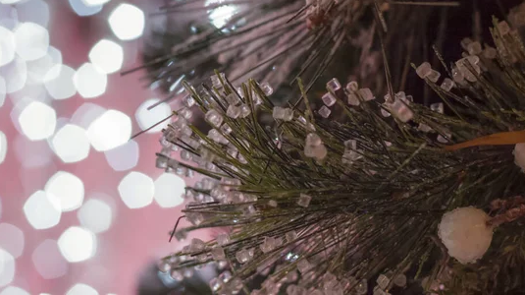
Checking: how far is the white pom pom at x=465, y=233 from my camera right now (mm)? Roughly is fine. Answer in a sentence.
Answer:
The white pom pom at x=465, y=233 sits about 253 millimetres away.
To pick up the white pom pom at x=465, y=233, how wide is it across (mm)? Roughly is fine. Tell me briefly.
Answer:
Around 19 millimetres, I'd say.
